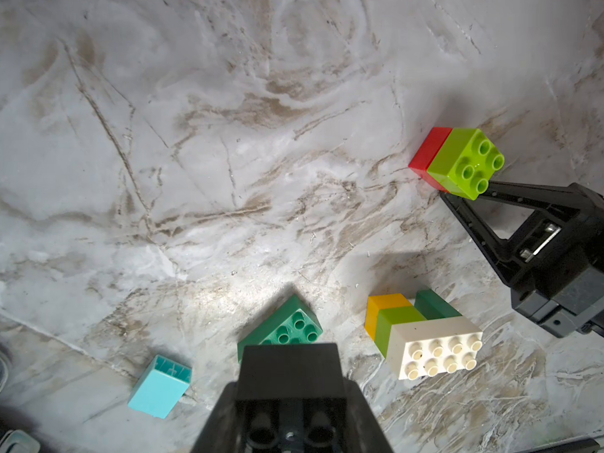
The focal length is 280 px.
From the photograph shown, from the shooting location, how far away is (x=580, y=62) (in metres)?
0.230

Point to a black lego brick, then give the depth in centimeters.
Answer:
(290, 366), 9.1 centimeters

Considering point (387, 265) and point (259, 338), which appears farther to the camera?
point (387, 265)

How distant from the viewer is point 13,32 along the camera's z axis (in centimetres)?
14.5

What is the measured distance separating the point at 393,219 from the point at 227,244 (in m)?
0.133

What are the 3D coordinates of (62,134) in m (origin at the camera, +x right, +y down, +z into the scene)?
(-0.140, -0.050, 0.162)

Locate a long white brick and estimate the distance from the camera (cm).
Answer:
(435, 350), 20.2 cm

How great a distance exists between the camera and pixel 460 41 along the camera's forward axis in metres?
0.203

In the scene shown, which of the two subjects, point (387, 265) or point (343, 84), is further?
point (387, 265)

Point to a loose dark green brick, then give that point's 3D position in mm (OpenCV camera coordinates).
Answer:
(283, 323), at (-15, 70, 216)

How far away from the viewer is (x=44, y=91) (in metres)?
0.155

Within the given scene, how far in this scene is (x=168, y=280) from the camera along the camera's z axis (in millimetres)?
203

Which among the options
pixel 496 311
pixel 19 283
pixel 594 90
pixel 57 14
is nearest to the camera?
pixel 57 14

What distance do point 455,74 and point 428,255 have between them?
0.133 metres

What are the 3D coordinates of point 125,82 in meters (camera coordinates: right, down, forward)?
(-0.102, -0.078, 0.163)

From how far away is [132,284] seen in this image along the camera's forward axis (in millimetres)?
198

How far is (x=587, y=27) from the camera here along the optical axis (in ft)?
0.732

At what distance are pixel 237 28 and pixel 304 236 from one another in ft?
0.435

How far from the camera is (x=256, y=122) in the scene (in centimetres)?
18.6

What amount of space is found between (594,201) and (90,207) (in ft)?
1.028
